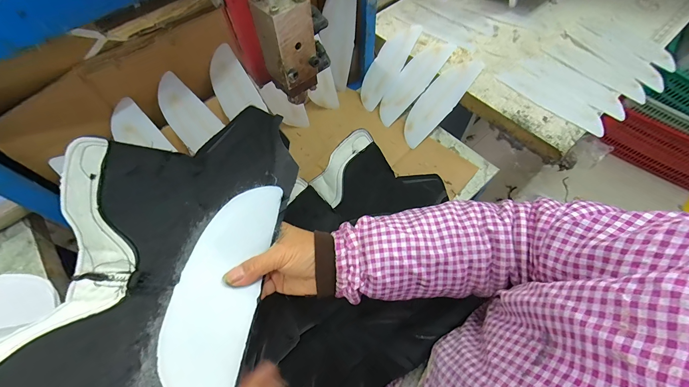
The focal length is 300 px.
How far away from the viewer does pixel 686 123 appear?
1.115m

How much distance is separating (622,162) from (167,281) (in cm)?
182.5

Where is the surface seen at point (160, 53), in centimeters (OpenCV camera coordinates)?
(-27.8, -21.2, 45.1)

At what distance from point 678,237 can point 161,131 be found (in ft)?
2.072

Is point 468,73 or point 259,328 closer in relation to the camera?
point 259,328

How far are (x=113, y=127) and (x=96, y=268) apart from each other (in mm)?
284

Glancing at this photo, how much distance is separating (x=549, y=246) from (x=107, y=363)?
37.1 cm

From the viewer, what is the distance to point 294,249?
29.5 cm

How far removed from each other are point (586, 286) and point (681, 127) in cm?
148.3

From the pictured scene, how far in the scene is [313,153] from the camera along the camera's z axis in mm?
620

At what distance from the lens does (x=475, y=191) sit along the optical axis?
58.3cm

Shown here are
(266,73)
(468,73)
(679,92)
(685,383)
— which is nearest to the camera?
(685,383)

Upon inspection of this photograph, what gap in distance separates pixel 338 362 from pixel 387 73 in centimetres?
59.0

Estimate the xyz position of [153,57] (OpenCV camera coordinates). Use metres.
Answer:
(-0.289, -0.205, 0.449)

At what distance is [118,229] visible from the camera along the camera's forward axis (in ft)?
0.907

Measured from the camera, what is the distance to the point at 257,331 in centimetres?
36.7

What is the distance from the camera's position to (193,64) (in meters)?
0.488

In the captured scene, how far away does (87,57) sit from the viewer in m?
0.403

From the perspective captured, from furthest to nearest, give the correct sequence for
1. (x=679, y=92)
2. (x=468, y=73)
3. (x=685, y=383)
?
(x=679, y=92) → (x=468, y=73) → (x=685, y=383)

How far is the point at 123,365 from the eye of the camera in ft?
0.714

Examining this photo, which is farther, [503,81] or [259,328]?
[503,81]

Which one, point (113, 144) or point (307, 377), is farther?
point (307, 377)

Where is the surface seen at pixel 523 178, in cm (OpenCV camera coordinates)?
(81.8, -6.8, 136.0)
